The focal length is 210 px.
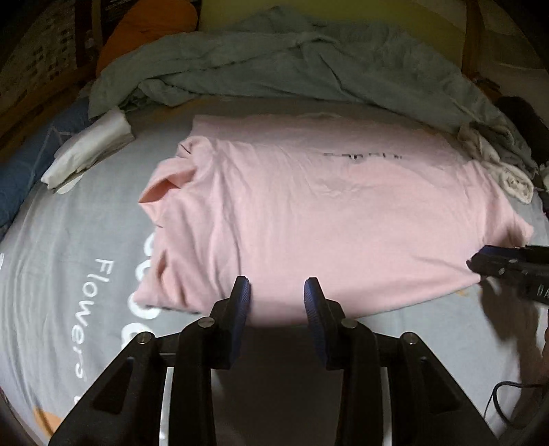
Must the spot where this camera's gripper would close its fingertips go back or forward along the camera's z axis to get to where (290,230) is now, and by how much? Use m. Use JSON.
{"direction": "forward", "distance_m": 0.023}

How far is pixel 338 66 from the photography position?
0.361m

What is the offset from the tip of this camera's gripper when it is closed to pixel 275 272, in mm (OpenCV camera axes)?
(1, -8, -3)

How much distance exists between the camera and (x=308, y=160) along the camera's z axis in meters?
0.218

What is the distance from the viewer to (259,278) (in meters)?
0.125

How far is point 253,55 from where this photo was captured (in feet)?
1.289

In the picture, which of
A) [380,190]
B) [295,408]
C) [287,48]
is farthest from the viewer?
[287,48]

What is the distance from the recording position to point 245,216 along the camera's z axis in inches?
6.30

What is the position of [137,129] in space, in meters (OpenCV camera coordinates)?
(-0.250, -0.183, 0.296)

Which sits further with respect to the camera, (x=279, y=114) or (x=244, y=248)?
(x=279, y=114)

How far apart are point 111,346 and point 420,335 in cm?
20.6

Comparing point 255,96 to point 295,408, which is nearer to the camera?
point 295,408

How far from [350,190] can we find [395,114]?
348mm

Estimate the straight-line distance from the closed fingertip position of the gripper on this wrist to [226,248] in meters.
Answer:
0.039

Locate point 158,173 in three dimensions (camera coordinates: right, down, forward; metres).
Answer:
(-0.107, -0.052, 0.170)

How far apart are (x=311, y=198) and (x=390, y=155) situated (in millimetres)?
154

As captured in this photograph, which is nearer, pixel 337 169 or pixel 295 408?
pixel 295 408

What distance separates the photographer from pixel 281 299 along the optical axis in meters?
0.117

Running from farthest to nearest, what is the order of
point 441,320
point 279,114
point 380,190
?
point 279,114, point 380,190, point 441,320

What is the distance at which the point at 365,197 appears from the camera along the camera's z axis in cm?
18.0

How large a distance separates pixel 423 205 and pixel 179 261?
8.90 inches

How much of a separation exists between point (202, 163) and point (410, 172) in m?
0.239

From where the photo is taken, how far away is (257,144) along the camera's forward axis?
0.234m

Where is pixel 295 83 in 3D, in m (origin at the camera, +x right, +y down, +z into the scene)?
(0.048, -0.324, 0.389)

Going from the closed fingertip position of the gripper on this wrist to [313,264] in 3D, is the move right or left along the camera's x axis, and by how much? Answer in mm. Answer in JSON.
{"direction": "right", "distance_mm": 26}

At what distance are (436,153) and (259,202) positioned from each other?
307mm

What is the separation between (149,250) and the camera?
5.58 inches
